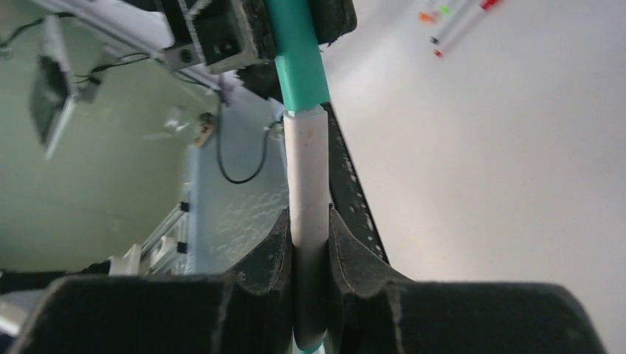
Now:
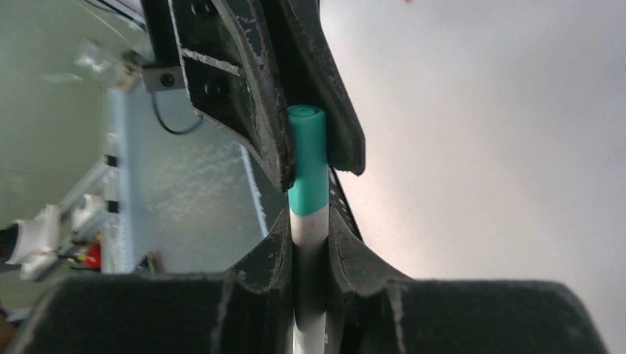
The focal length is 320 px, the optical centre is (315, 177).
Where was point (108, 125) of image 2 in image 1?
[185, 176]
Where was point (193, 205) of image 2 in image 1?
[247, 248]
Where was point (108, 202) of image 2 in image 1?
[178, 243]
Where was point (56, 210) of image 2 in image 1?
[139, 249]
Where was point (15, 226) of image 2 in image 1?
[109, 262]
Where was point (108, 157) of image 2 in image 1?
[182, 203]
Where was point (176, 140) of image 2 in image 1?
[237, 189]
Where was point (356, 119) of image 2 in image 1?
moved
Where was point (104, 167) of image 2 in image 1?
[179, 213]
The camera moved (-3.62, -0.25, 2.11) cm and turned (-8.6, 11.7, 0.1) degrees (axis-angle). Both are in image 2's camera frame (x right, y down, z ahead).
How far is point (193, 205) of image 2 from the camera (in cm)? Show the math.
Match in image 1: (247, 248)
Lens distortion: small
Corrected for the turn = (247, 248) rotated by (8.6, -11.7, -0.1) degrees = (177, 202)
Parallax in x = 177 − 193 = -16 px
Pixels from centre = 177 − 315 = -138 px
Depth = (focal length × move right − pixels from centre × move ahead) / parallax = (320 × (-3.62) − (-138) × 2.11) / (-16) = (-1158.4 − (-291.18)) / (-16) = -867.22 / (-16) = 54.2 cm
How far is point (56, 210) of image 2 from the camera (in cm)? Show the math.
Match in image 1: (139, 249)
Lens distortion: small
Corrected for the turn = (139, 249) rotated by (8.6, -11.7, -0.1) degrees = (48, 207)
Parallax in x = 48 − 56 = -8 px, too small to triangulate
Depth by eye ≈ 82.8 cm
